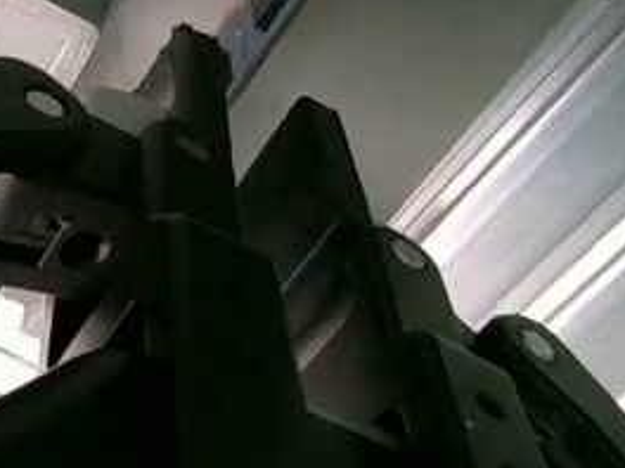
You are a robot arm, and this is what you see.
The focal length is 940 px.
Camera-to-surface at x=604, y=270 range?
about 221 millimeters
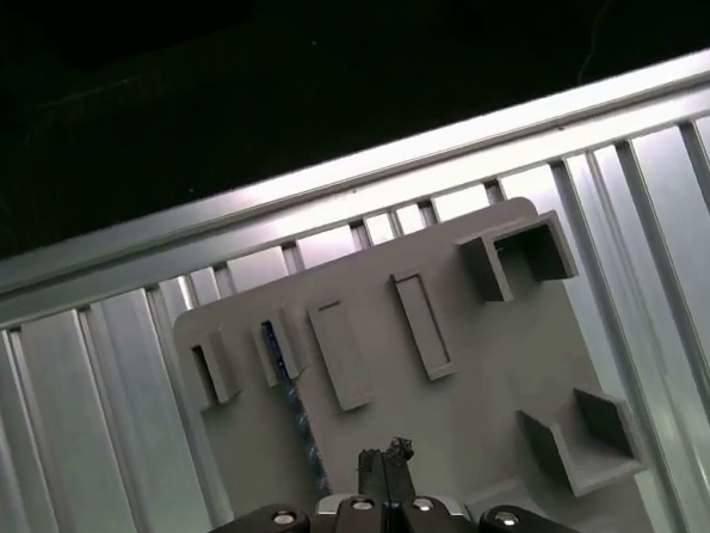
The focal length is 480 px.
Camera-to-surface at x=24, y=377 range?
about 252 millimeters
